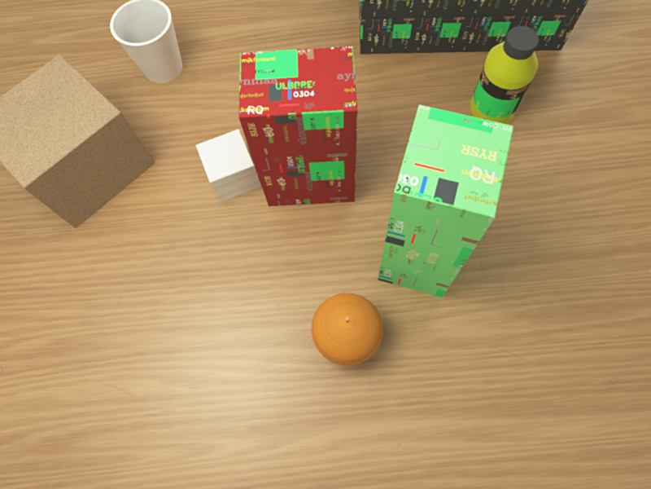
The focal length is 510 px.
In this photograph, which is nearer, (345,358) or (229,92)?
(345,358)

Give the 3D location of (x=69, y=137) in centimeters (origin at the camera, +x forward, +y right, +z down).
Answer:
(48.4, -24.4, -10.2)

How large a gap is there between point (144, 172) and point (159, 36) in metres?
0.15

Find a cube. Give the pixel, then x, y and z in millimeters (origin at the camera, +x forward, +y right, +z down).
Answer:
[229, 165], at (523, -99, -81)

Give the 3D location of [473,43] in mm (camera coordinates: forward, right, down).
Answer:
(608, 176, -240)

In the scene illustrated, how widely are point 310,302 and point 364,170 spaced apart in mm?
162

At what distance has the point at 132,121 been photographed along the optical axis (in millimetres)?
605

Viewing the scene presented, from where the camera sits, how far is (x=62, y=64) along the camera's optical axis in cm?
51.6

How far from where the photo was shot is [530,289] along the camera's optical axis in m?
0.51

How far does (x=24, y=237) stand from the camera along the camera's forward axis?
0.56 m

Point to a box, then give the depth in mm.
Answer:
[443, 198], 334 mm

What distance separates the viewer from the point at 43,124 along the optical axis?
1.611 ft

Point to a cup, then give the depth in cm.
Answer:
[145, 28], 60.3 cm

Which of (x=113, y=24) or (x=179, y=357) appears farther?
(x=113, y=24)

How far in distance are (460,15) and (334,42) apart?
6.15 inches

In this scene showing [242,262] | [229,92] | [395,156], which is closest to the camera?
[242,262]

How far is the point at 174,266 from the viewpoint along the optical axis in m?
0.54

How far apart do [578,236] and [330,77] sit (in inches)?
12.28

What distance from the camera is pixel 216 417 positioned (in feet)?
1.58

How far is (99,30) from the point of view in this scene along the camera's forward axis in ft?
2.16
